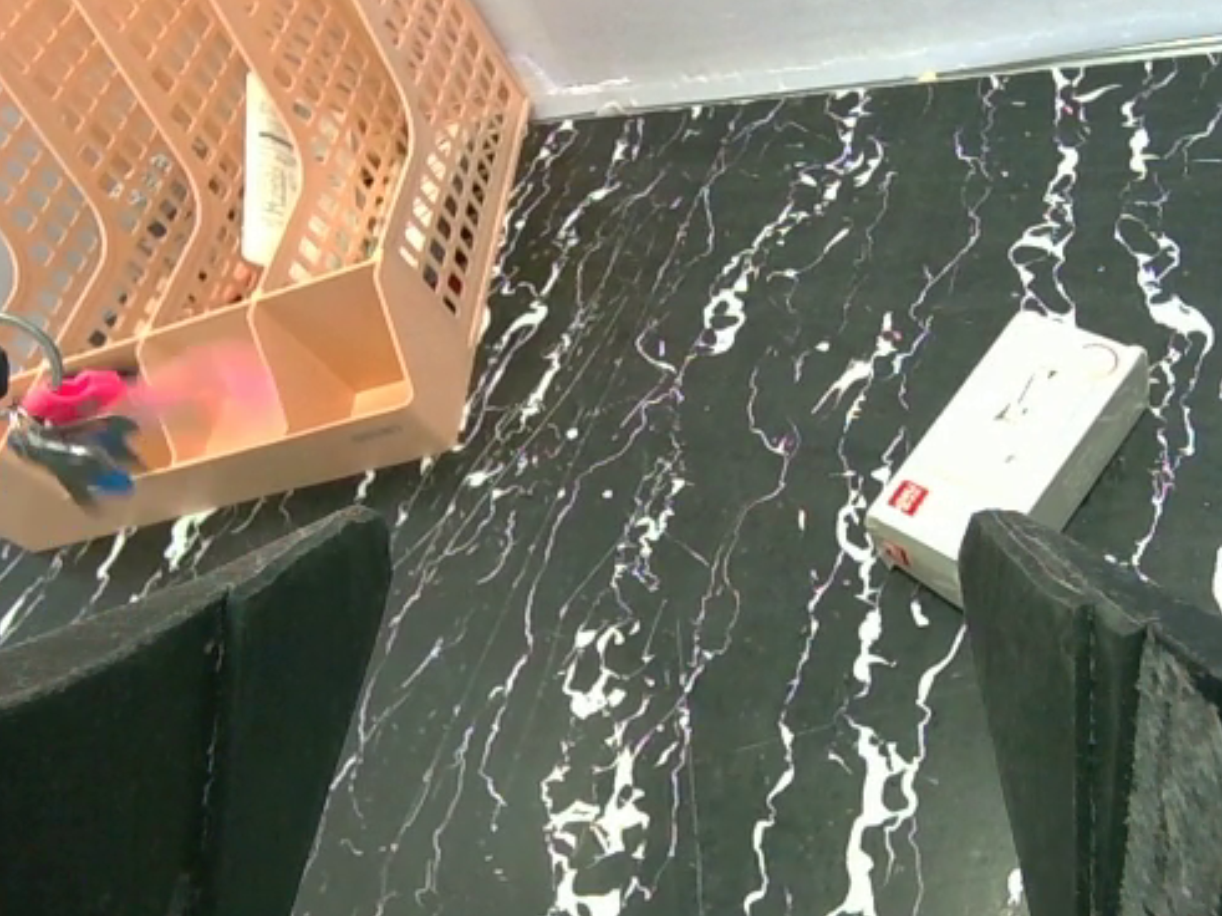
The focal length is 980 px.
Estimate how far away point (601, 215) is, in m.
0.607
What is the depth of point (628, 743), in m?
0.392
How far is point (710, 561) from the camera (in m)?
0.428
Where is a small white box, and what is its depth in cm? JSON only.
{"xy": [1049, 406], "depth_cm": 36.8}
